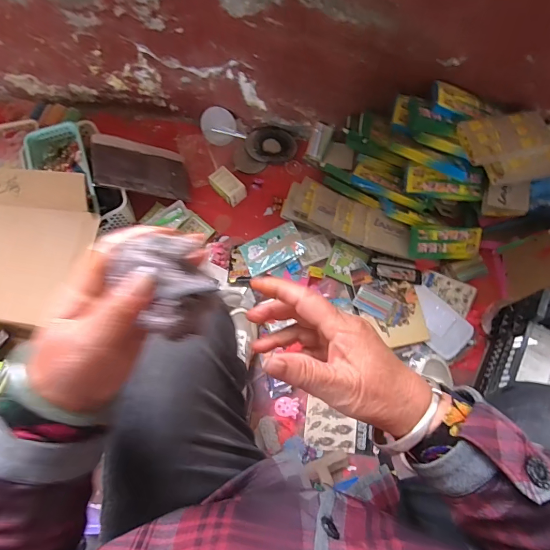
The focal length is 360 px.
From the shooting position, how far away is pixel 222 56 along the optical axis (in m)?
0.854

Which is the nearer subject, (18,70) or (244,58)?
(244,58)

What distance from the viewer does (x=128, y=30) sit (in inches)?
33.00

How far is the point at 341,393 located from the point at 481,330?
2.359ft

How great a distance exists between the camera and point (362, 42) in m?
0.755

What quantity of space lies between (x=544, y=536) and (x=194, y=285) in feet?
0.899

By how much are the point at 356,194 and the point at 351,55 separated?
286 mm

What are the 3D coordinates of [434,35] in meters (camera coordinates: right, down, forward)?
(0.309, -0.452, 0.718)

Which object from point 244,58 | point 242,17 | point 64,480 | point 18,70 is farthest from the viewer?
point 18,70

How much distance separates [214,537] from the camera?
226 mm

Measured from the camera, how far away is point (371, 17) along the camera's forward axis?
70.9cm

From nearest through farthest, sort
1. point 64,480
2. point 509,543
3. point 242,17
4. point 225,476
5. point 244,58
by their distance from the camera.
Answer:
point 509,543, point 64,480, point 225,476, point 242,17, point 244,58

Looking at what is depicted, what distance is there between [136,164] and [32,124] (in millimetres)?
324

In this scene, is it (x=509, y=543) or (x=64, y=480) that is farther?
(x=64, y=480)

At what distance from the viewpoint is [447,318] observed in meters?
0.789

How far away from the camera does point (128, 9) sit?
79.5 cm

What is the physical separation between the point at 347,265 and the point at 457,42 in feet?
1.582

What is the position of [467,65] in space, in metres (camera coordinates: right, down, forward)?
(0.398, -0.421, 0.756)

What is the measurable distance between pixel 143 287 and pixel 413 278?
741mm

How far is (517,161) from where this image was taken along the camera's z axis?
0.766m

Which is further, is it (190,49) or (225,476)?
(190,49)

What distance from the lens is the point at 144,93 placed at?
1007 mm

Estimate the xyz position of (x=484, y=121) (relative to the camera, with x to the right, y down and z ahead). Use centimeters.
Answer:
(43.4, -30.9, 74.9)
